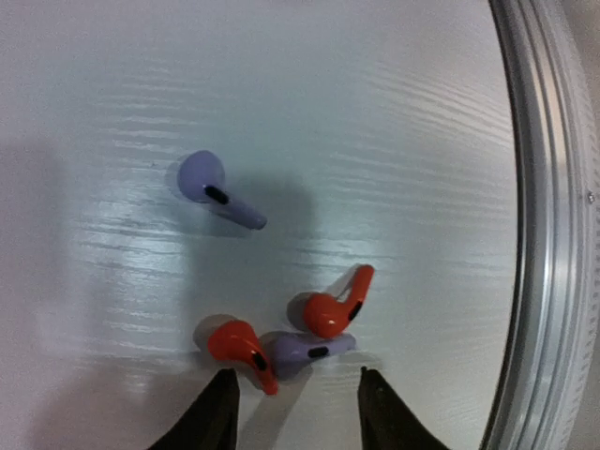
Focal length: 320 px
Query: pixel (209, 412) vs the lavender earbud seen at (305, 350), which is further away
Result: lavender earbud seen at (305, 350)
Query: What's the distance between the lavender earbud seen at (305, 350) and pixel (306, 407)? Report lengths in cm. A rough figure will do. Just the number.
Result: 3
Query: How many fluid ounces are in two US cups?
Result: There are 16 US fluid ounces in two US cups.
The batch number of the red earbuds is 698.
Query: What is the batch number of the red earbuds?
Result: The batch number of the red earbuds is 698.
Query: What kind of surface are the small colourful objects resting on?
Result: They are resting on a smooth, slightly shiny, pale grey surface.
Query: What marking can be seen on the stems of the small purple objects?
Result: They have a small black patch on them.
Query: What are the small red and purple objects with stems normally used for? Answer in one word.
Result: Listening
